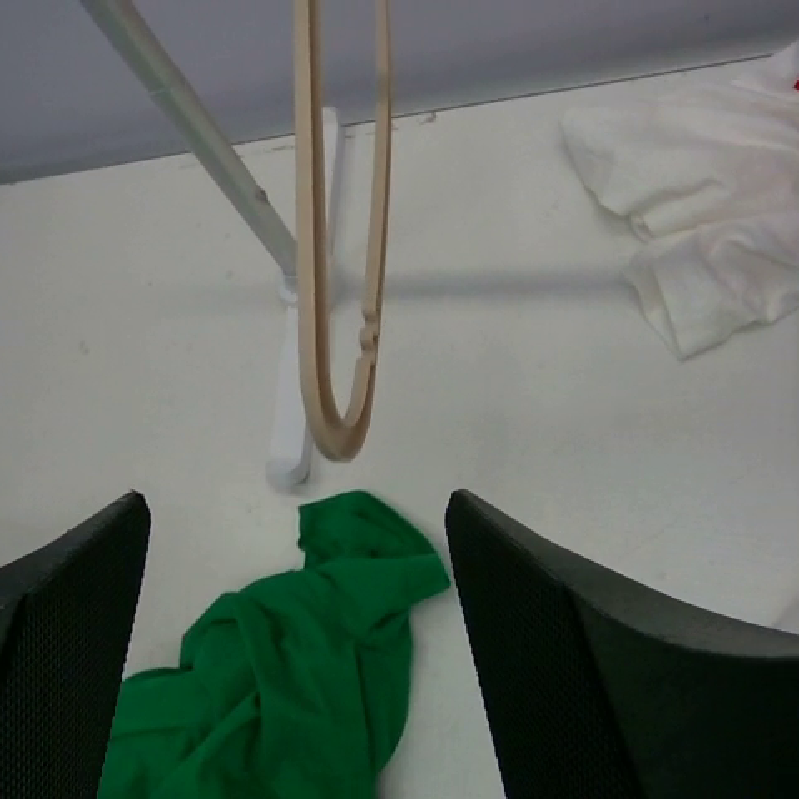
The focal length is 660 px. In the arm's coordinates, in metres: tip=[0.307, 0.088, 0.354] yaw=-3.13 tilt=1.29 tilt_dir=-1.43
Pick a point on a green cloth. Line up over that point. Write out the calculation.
Green cloth: at (285, 699)
Where the gripper would land: (521, 610)
Gap right in the picture ≈ -0.139 m
Gap up in the picture ≈ -0.055 m
Picture right, in the arm's axes = (cos(yaw), sin(yaw)) = (cos(-3.13), sin(-3.13)) = (-1.000, -0.012)
Picture up, in the arm's axes = (-sin(yaw), cos(yaw)) = (0.012, -1.000)
Move = gap right × picture right + gap up × picture up = -0.139 × (-1.000, -0.012) + (-0.055) × (0.012, -1.000) = (0.138, 0.057) m
Target = tip + move = (0.307, 0.088) + (0.138, 0.057) = (0.445, 0.145) m
Length of the move = √(0.138² + 0.057²) = 0.149 m
Lined up to begin with (within 0.02 m)? 0.149 ≥ 0.02, so no
